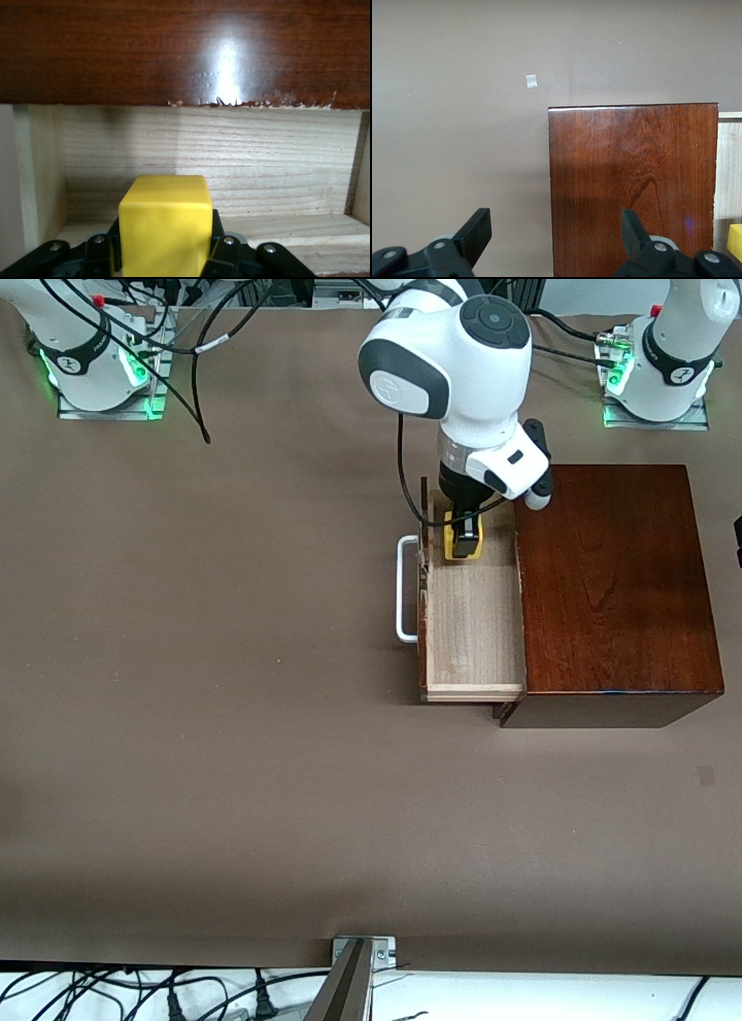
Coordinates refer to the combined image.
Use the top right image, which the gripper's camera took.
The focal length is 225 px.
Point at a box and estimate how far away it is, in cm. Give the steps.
Pixel: (632, 184)
Edges: (551, 193), (714, 188)
Size in the image = sqrt((714 - 551)^2 + (193 - 188)^2) = 163 px
Actual size ≈ 25.4 cm
Distance from the camera = focal length * actual size / size in the image = 225 * 25.4 / 163 = 35.1 cm
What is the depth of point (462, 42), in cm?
54.5
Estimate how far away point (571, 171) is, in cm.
35.1
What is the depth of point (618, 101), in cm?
54.3
